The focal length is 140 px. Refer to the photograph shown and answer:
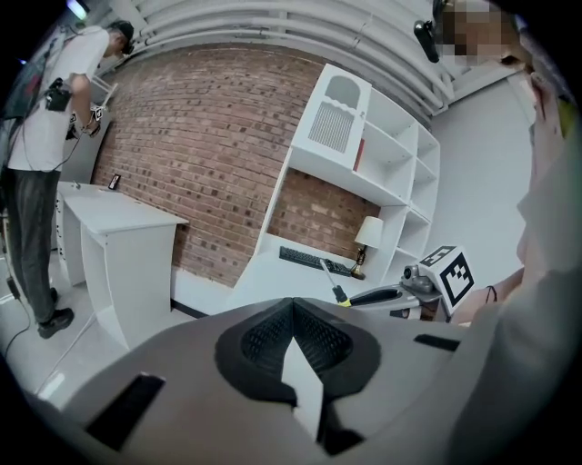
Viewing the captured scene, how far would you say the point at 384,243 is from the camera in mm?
746

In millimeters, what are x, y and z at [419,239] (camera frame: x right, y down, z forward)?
(868, 46, 733)

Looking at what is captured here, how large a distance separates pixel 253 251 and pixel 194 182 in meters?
0.628

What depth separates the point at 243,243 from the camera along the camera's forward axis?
0.884 meters

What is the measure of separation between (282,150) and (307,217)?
18.95 inches

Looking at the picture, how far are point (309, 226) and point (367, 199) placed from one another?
44.4 cm

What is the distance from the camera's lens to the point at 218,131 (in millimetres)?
758

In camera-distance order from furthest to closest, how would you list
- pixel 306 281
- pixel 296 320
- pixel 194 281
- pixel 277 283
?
pixel 194 281, pixel 306 281, pixel 277 283, pixel 296 320

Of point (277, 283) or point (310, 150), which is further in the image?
point (310, 150)

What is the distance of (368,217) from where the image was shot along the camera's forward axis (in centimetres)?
77.2

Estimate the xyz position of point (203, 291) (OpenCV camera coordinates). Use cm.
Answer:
(-65.8, 43.9, 87.9)

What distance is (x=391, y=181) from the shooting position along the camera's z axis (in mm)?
784

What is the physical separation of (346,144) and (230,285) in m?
1.113

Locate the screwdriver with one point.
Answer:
(333, 282)

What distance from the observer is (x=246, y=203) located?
852 mm

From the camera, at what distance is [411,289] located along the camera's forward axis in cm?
15.8

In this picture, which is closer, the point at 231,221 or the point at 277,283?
the point at 277,283

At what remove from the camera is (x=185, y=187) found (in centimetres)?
78.5
